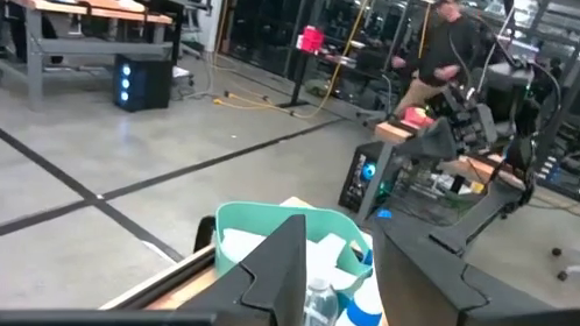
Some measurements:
Which sits closer to the camera, point column 362, row 47 or point column 523, row 273, in this frame?
Point column 523, row 273.
Point column 535, row 222 is less than 800 cm from camera, true? Return a boolean.
True
How far into the scene is point column 267, row 87, counting from the camera?
About 576 cm.
Does point column 411, row 239 appear closer to the camera than point column 288, row 195 in this picture? Return a boolean.
True
Point column 46, row 172 — depth?
About 242 cm.
